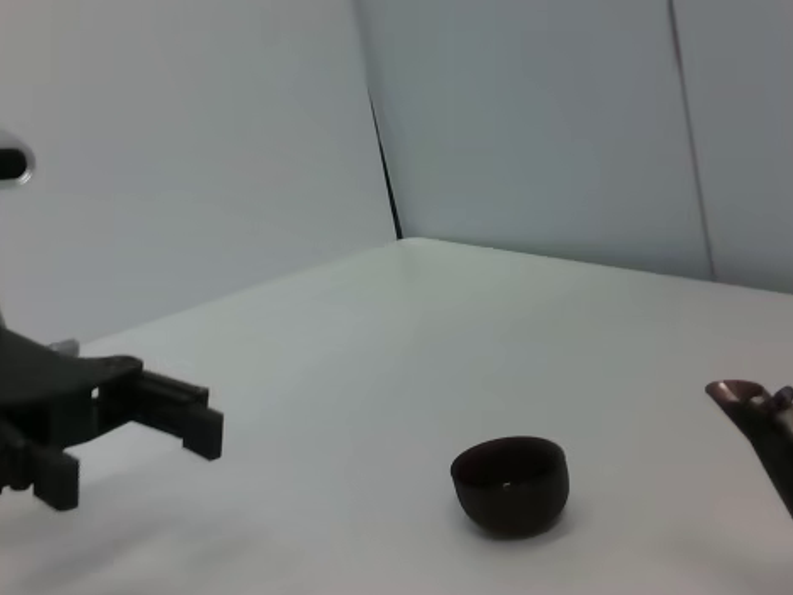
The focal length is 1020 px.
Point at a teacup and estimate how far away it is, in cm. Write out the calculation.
Position in the image: (512, 480)
Opposite edges: (456, 494), (568, 481)
Size in pixels = √((568 - 456)² + (494 - 481)²) = 113 px
True size ≈ 4.9 cm
Depth = focal length × true size / size in pixels = 1020 × 4.9 / 113 = 44.2 cm
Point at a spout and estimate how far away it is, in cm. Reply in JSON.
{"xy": [748, 402], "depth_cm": 29.9}
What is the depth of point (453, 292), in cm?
84.5
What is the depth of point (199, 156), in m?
0.959
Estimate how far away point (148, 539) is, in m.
0.523
